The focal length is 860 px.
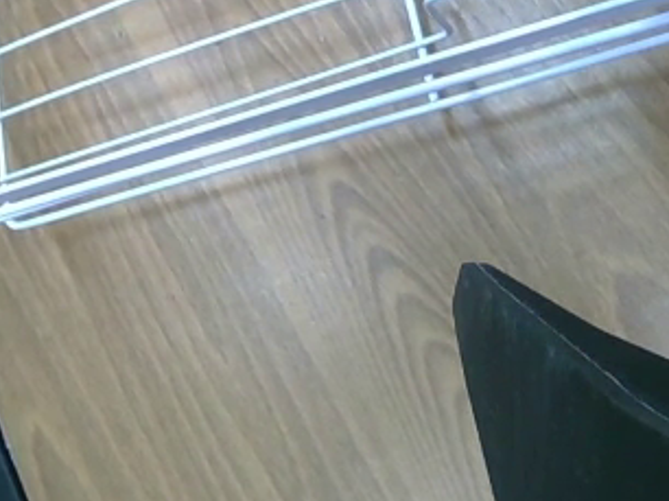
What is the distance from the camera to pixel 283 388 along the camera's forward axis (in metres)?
0.339

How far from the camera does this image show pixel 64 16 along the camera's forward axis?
15.01 inches

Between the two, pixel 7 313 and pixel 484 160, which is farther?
pixel 7 313

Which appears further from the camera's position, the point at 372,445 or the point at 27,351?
the point at 27,351

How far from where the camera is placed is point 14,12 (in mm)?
390

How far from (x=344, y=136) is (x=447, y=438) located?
118mm

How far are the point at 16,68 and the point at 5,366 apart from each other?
0.453 feet

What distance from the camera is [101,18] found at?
1.230 ft

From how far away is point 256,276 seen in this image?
346 millimetres

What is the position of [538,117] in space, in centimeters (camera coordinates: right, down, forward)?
(7.3, -4.9, 31.7)

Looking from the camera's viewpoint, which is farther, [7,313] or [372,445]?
[7,313]

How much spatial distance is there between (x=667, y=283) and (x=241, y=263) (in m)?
0.156

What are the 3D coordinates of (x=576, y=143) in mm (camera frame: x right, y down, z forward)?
(85, -39, 313)

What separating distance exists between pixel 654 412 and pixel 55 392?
12.80 inches

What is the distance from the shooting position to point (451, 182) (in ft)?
1.067

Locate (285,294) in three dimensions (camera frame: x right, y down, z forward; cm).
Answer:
(-2.0, 1.7, 34.2)

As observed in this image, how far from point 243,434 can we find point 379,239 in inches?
3.68

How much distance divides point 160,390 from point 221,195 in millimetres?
84

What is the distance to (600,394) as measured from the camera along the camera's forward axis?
0.094 m

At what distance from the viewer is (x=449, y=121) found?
32.7 cm

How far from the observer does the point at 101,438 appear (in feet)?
1.189
